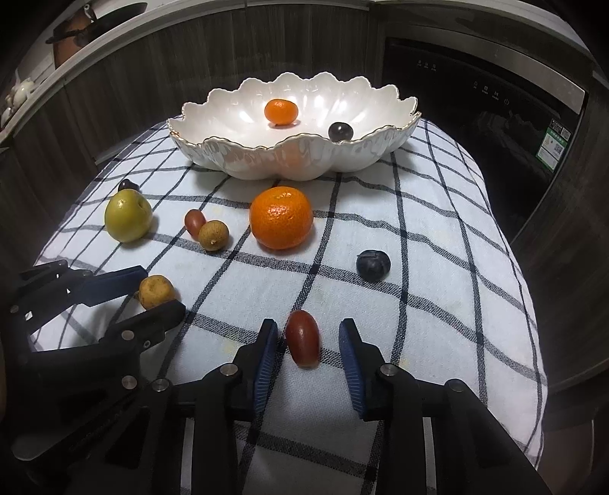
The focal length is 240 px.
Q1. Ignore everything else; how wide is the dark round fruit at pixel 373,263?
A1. 2.2 centimetres or so.

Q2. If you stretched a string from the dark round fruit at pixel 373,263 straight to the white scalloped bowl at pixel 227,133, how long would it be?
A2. Roughly 26.9 centimetres.

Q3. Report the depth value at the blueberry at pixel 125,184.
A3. 20.0 centimetres, roughly.

